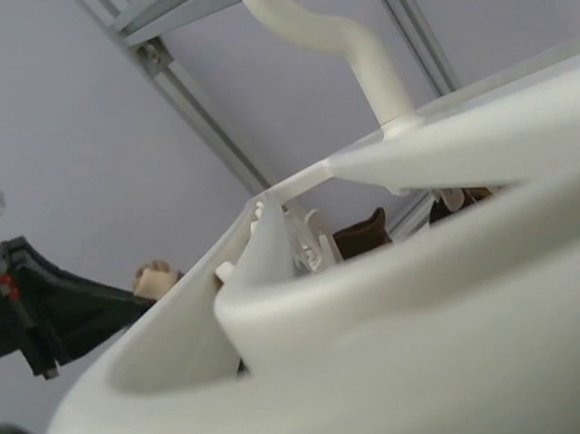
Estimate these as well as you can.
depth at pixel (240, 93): 74.0 centimetres
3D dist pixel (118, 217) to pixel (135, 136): 10.6 centimetres
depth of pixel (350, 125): 82.2 centimetres
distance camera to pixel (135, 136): 69.1 centimetres
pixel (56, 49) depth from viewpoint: 63.4 centimetres
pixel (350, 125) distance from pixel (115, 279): 39.9 centimetres
